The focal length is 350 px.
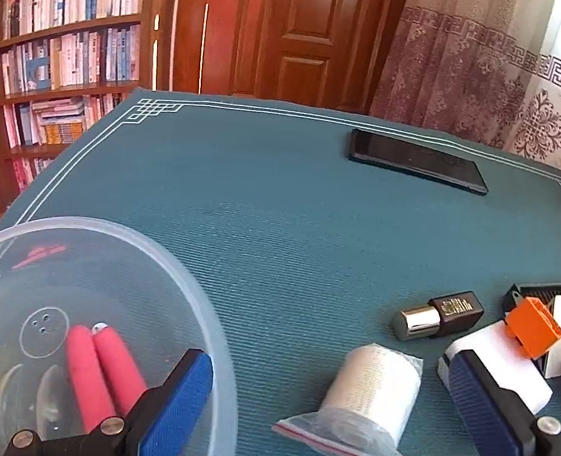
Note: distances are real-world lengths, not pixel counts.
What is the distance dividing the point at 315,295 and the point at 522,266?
0.631 ft

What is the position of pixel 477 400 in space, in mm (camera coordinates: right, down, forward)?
(53, 47, 76)

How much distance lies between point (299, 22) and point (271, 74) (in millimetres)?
221

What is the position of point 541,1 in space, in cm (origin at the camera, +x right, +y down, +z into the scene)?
(53.0, -51.7, 47.4)

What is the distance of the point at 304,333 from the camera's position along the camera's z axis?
187 millimetres

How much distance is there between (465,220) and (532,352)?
174 millimetres

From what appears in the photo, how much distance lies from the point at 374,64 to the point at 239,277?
1.185m

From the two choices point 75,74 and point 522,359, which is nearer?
point 522,359

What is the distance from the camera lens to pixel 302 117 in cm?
43.2

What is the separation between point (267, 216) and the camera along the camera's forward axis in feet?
0.875

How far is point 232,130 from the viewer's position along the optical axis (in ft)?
1.256

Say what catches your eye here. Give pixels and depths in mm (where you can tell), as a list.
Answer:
- desk (279,224): 260 mm
- wooden bookcase (41,59)
- zip bag (374,396): 124 mm
- clear plastic bowl (165,269)
- lipstick tube (439,315): 181 mm
- black phone (416,161): 357 mm

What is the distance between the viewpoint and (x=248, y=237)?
0.246m

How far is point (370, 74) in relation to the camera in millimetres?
1173

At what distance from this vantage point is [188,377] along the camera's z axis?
9.3cm

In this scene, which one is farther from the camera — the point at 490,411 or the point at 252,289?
the point at 252,289

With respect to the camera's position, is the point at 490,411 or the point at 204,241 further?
the point at 204,241

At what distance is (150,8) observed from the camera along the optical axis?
0.894 meters
